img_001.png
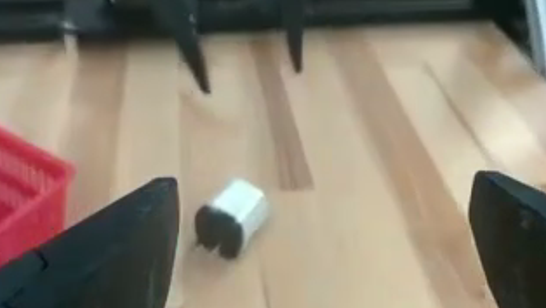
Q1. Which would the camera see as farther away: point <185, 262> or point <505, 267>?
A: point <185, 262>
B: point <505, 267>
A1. A

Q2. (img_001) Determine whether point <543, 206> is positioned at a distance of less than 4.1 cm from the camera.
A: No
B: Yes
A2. A

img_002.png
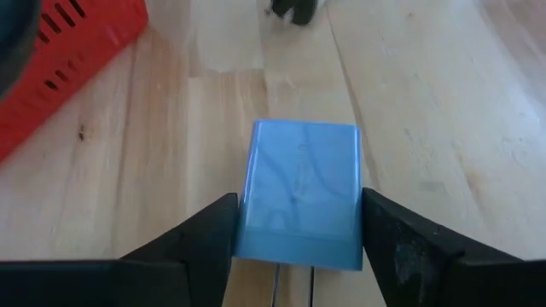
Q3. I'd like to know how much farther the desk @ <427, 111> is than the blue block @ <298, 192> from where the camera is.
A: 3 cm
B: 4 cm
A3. B

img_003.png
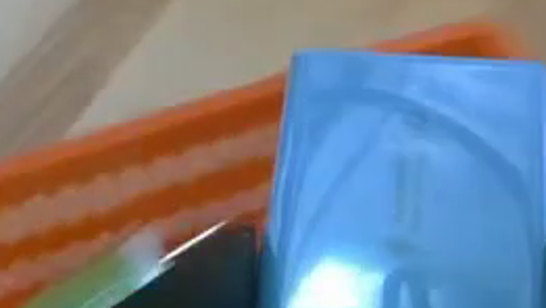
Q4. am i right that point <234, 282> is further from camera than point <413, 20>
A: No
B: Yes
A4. A

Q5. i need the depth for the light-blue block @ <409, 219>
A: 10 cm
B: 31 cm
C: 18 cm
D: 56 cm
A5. A

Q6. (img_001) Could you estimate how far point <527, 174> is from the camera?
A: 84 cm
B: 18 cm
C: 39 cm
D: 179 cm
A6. C

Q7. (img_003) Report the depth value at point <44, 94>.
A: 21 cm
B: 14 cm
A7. A

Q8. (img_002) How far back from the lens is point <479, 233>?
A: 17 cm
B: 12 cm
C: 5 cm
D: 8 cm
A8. B

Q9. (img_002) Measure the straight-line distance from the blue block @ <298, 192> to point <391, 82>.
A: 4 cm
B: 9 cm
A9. B

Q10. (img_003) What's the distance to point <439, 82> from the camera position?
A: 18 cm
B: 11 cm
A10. B

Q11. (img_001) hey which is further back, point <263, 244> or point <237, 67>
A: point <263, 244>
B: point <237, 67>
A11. B

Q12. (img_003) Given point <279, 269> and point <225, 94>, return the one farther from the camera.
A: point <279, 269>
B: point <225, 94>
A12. B

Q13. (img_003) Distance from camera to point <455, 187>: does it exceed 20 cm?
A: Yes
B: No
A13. B

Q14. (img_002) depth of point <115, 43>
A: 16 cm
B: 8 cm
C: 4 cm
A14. A

